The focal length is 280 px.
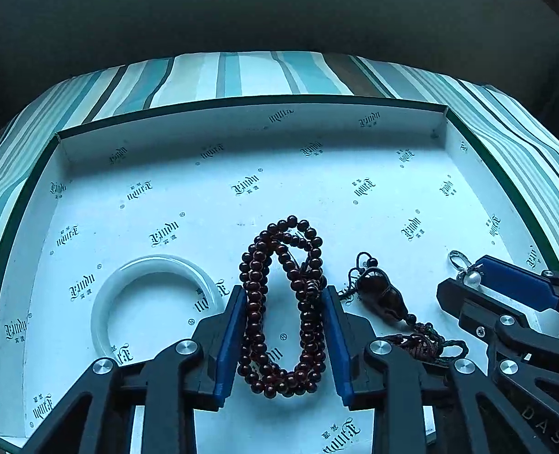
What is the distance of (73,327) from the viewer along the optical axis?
0.114 meters

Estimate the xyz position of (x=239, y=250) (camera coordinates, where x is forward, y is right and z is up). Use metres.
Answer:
(0.149, -0.021, -0.013)

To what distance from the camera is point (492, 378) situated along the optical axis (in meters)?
0.064

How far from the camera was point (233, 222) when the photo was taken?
0.524ft

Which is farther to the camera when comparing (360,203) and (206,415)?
(360,203)

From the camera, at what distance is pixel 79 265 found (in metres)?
0.136

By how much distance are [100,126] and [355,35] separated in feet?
1.884

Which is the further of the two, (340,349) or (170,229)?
(170,229)

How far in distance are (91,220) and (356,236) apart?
0.167 m

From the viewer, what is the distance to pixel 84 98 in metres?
0.290

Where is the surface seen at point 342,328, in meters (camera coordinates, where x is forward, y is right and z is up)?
(0.088, 0.021, -0.034)

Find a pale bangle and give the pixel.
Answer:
[111, 296]

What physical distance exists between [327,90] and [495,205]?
0.667ft

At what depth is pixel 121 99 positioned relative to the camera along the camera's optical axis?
0.277 meters

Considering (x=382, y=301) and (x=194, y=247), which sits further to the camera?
(x=194, y=247)

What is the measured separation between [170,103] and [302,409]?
0.876 feet

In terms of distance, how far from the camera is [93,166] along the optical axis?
18.1 cm

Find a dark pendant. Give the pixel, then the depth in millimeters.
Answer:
(381,296), 124 millimeters

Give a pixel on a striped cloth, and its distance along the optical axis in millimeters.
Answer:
(239,73), 281 millimeters

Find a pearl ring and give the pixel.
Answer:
(470, 275)

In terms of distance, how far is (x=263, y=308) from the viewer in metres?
0.127

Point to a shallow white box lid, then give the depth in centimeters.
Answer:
(239, 149), 19.6 centimeters
